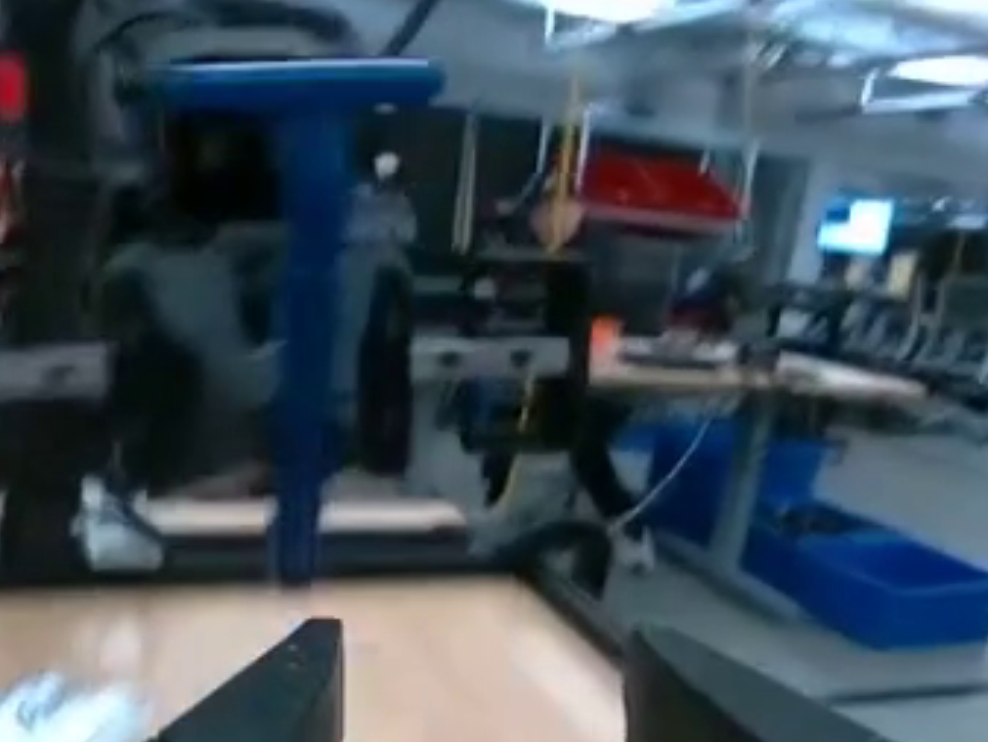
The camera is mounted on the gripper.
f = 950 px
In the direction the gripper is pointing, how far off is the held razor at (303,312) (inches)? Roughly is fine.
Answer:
Something like 3 in.
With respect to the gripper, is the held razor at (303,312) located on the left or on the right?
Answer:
The answer is left.
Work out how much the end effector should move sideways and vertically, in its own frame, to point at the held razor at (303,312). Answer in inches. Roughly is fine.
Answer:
You'd move 1 in to the left and 1 in up.
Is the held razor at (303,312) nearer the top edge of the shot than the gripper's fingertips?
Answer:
Yes.
